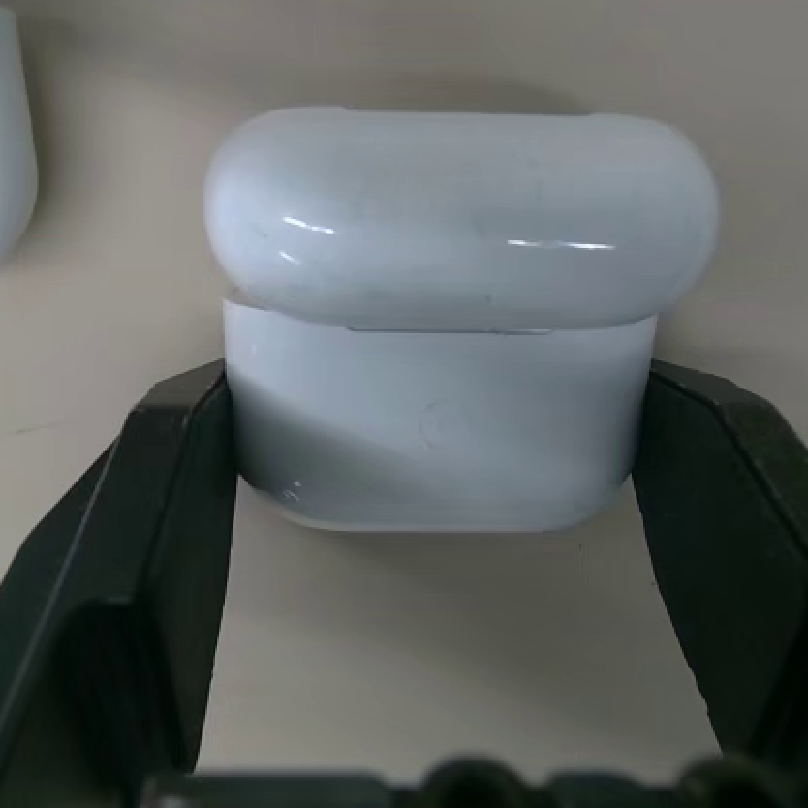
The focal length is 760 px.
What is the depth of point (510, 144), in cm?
7.4
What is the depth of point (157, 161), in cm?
8.8
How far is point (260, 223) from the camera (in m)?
0.073
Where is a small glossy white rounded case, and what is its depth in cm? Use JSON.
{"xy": [458, 279], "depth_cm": 7.3}
